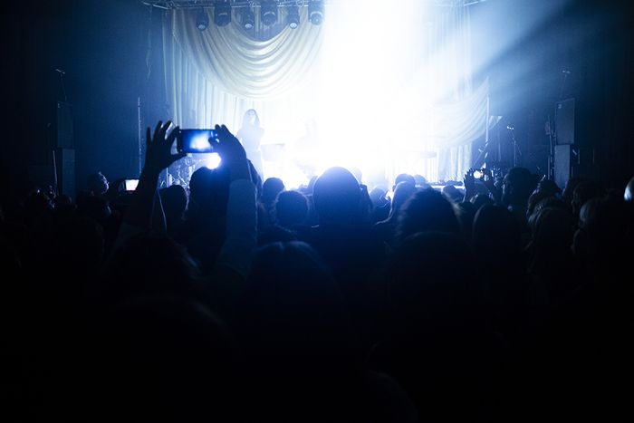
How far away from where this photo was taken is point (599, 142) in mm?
9273

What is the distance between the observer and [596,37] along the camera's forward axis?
9.56 meters

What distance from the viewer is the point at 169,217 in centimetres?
364

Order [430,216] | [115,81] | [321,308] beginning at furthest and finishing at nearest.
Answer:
[115,81], [430,216], [321,308]

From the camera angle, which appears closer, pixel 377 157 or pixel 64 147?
pixel 64 147

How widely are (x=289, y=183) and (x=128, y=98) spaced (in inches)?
174

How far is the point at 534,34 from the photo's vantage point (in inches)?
460

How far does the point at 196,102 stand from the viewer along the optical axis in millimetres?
15281

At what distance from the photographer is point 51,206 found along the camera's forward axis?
4.83m

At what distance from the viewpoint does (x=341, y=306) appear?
1.24 metres

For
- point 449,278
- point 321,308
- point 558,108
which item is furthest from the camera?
point 558,108

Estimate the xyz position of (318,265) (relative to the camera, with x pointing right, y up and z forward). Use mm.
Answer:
(3, -117, 1243)

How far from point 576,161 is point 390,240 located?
671cm

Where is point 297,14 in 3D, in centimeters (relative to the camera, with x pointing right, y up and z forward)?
(-46, 468, 1371)

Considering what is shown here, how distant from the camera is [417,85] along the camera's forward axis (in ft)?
47.8

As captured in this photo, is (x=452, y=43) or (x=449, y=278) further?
(x=452, y=43)

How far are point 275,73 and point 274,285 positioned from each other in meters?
13.9

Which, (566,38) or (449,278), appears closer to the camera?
(449,278)

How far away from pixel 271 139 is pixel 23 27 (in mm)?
6792

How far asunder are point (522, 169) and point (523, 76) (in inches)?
309

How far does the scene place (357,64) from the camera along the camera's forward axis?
1471 cm

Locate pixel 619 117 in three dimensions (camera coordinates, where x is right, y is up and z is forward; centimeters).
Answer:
(473, 148, 907)

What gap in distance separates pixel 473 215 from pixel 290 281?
3.09 m
